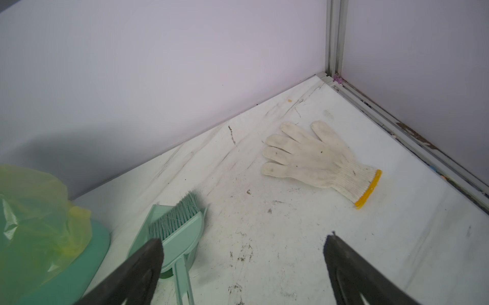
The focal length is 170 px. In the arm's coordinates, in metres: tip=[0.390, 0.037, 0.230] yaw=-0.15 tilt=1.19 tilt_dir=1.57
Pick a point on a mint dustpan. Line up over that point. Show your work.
Mint dustpan: at (185, 234)
Going straight down, the gripper lands at: (291, 279)
Gap right in the image ≈ -0.177 m
Gap up in the image ≈ 0.068 m
Image right, in the arm's axes = (cos(yaw), sin(yaw)) = (cos(-0.15), sin(-0.15)) = (0.989, -0.149)
Image up, in the arm's axes = (-sin(yaw), cos(yaw)) = (0.149, 0.989)
Move = gap right · image right + gap up · image up = -0.177 · (0.989, -0.149) + 0.068 · (0.149, 0.989) = (-0.165, 0.094) m
Target = tip + move = (0.390, 0.037) + (-0.165, 0.094) = (0.225, 0.131) m
Distance to move = √((-0.165)² + 0.094²) = 0.190 m
Lined up before the move (within 0.02 m)? 0.190 ≥ 0.02, so no
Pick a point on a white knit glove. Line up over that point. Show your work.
White knit glove: at (314, 158)
Going straight down, the gripper lands at: (291, 279)
Gap right in the image ≈ 0.080 m
Gap up in the image ≈ 0.175 m
Image right, in the arm's axes = (cos(yaw), sin(yaw)) = (cos(-0.15), sin(-0.15)) = (0.989, -0.149)
Image up, in the arm's axes = (-sin(yaw), cos(yaw)) = (0.149, 0.989)
Move = gap right · image right + gap up · image up = 0.080 · (0.989, -0.149) + 0.175 · (0.149, 0.989) = (0.105, 0.161) m
Target = tip + move = (0.390, 0.037) + (0.105, 0.161) = (0.495, 0.198) m
Distance to move = √(0.105² + 0.161²) = 0.192 m
Lined up before the move (within 0.02 m)? 0.192 ≥ 0.02, so no
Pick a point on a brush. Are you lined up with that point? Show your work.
Brush: at (176, 213)
Going straight down, the gripper lands at: (291, 279)
Gap right in the image ≈ -0.213 m
Gap up in the image ≈ 0.110 m
Image right, in the arm's axes = (cos(yaw), sin(yaw)) = (cos(-0.15), sin(-0.15)) = (0.989, -0.149)
Image up, in the arm's axes = (-sin(yaw), cos(yaw)) = (0.149, 0.989)
Move = gap right · image right + gap up · image up = -0.213 · (0.989, -0.149) + 0.110 · (0.149, 0.989) = (-0.194, 0.141) m
Target = tip + move = (0.390, 0.037) + (-0.194, 0.141) = (0.196, 0.178) m
Distance to move = √((-0.194)² + 0.141²) = 0.240 m
Lined up (within 0.02 m)? 0.240 ≥ 0.02, so no
